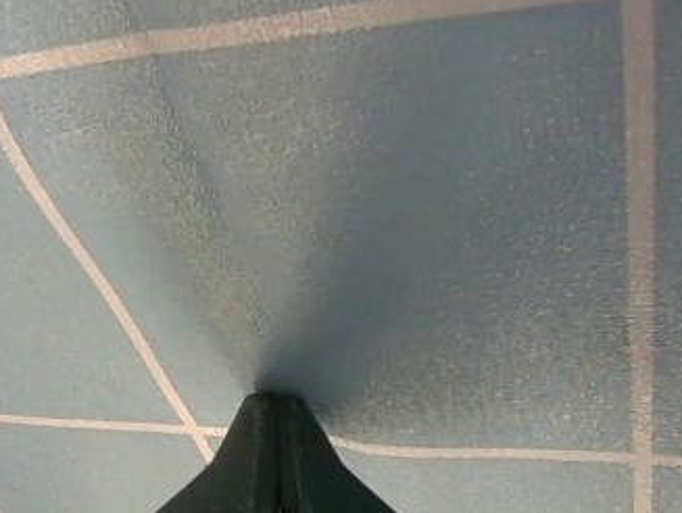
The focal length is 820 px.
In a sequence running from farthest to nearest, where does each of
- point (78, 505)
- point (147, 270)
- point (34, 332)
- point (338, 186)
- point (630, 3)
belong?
point (78, 505), point (34, 332), point (147, 270), point (338, 186), point (630, 3)

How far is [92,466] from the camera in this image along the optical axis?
18.0 centimetres

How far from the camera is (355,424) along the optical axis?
0.467ft

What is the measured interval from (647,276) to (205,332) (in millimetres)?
68

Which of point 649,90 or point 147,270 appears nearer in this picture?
point 649,90

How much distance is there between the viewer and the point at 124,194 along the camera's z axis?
0.117 m

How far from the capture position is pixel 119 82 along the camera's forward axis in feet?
0.339

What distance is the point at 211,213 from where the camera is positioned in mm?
115

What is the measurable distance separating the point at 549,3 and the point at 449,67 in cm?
1.2

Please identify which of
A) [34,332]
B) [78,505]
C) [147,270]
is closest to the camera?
[147,270]

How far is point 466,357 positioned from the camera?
12.3cm

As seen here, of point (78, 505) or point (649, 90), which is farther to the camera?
point (78, 505)

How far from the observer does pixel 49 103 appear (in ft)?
0.356

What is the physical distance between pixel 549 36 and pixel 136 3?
1.82 inches

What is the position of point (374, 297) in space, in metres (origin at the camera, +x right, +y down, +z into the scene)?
(0.005, 0.006, 0.119)

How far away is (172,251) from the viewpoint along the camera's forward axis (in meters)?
0.123

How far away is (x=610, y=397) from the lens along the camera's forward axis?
0.122 m

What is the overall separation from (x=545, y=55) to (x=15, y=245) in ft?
0.288

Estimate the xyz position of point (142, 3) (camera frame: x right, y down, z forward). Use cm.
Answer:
(-2.3, -2.9, 9.5)

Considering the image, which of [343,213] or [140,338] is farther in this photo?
[140,338]

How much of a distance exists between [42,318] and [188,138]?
0.183ft

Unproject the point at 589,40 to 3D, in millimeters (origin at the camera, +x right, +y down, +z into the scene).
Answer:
(25, -22, 86)

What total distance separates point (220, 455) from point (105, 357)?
0.148 feet
